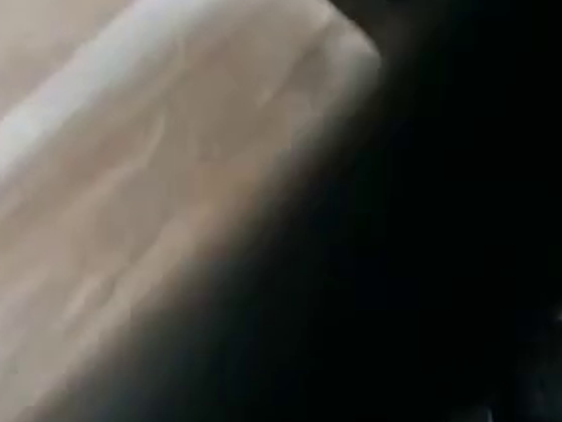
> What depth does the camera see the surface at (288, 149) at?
approx. 175 millimetres
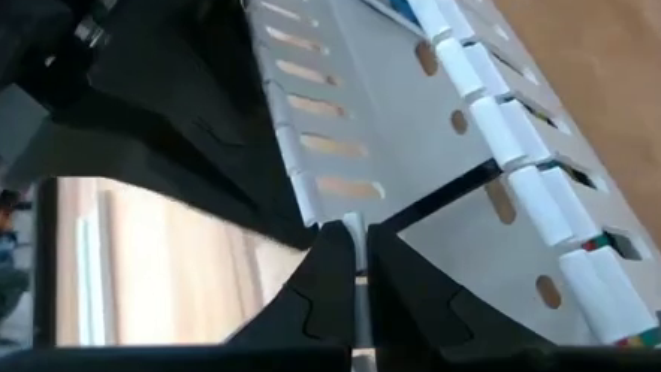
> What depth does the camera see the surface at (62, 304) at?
approx. 463 millimetres
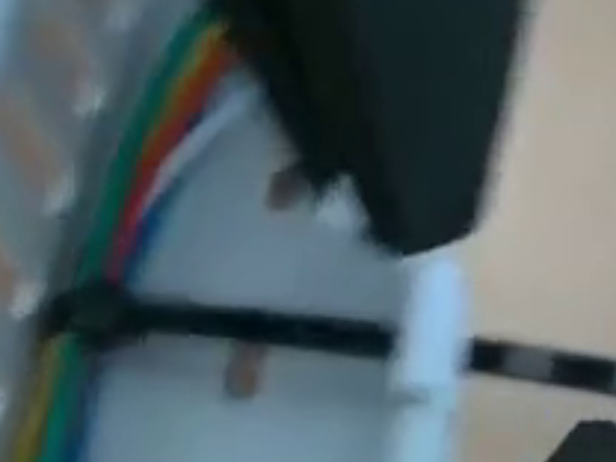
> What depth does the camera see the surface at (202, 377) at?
approx. 138 millimetres
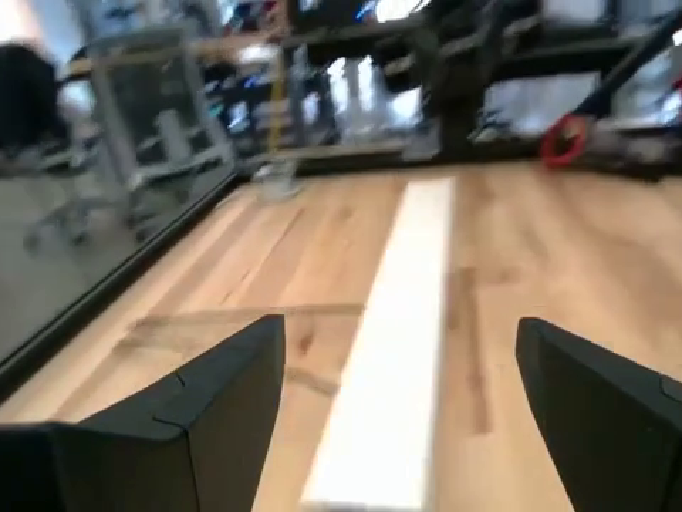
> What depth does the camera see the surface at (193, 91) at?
approx. 2455 millimetres
